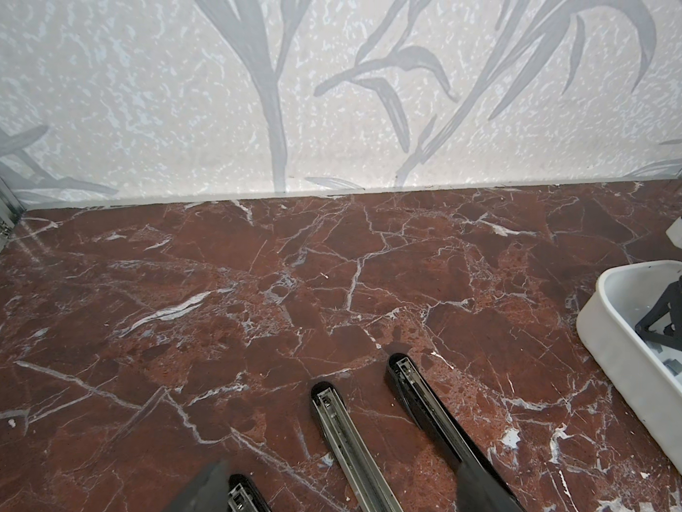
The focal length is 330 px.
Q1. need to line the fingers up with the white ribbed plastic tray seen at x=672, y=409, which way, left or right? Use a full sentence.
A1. In this image, the white ribbed plastic tray sits on the gripper's right.

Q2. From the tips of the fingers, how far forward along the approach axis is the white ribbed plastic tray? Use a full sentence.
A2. Projected onto the approach axis, the distance from the fingertips to the white ribbed plastic tray comes to 5.9 inches.

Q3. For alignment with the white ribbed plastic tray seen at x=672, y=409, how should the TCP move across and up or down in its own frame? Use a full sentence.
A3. The alignment correction needed for the white ribbed plastic tray seen at x=672, y=409 in the tool frame is 11.6 inches to the right and 5.0 inches down.

